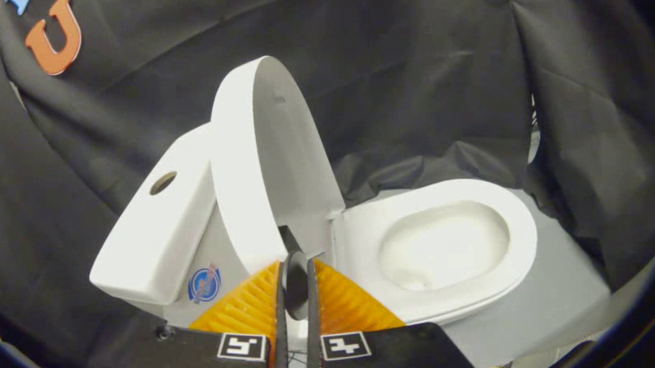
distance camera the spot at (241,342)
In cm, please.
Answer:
7.1 cm
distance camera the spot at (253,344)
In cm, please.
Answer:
7.0 cm
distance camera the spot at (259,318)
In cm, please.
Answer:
9.6 cm
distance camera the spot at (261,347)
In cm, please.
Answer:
7.0 cm
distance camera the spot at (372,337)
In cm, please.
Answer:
7.6 cm
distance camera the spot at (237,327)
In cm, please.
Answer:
8.8 cm
